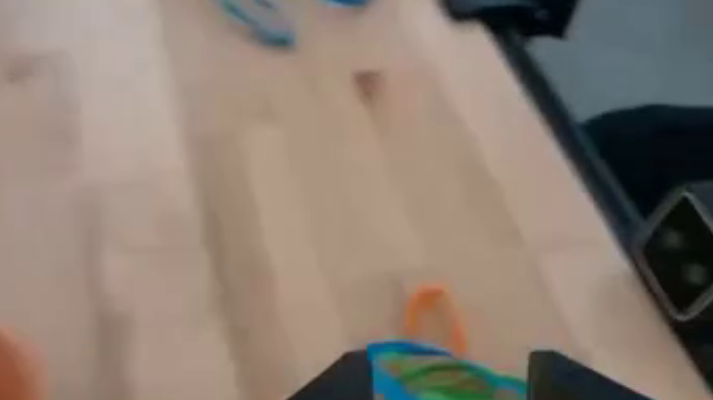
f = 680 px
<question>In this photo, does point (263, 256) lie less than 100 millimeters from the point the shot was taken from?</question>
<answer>no</answer>
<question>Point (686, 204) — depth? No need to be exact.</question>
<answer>268 millimeters</answer>
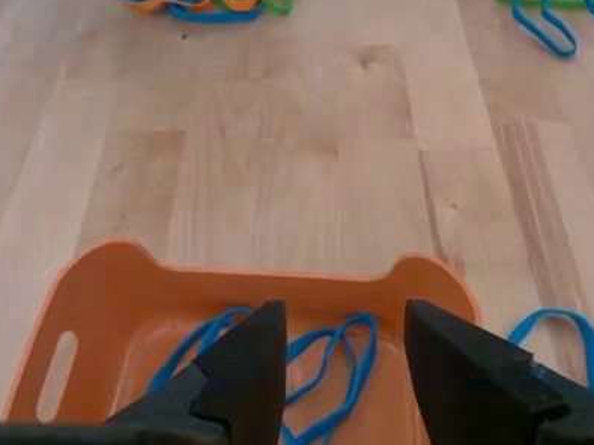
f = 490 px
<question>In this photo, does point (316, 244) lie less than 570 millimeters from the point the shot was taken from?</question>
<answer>yes</answer>
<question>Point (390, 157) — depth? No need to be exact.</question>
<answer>286 millimeters</answer>
